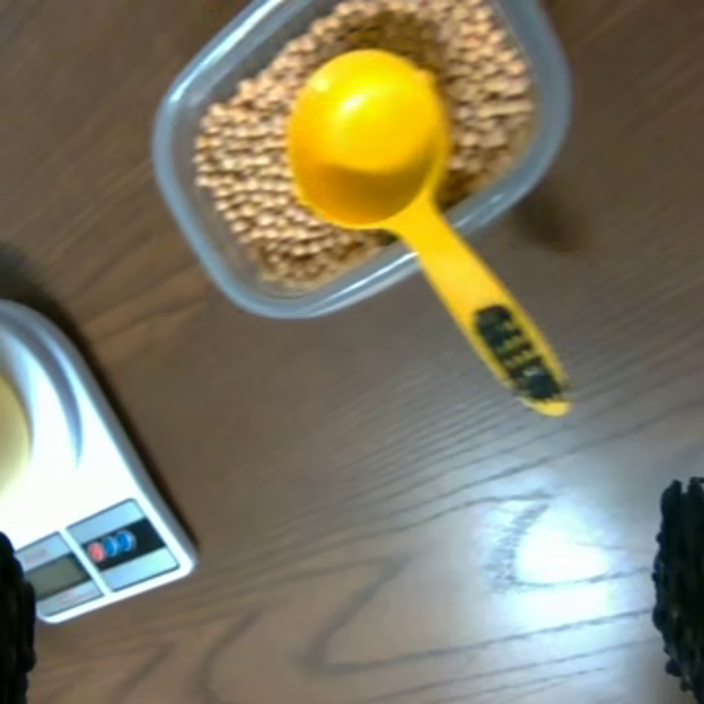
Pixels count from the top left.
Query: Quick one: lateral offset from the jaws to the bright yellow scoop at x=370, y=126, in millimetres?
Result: 19 to the right
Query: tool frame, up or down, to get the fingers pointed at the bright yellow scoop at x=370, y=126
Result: up
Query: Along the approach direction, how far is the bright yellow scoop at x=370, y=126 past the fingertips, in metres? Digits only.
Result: 0.19
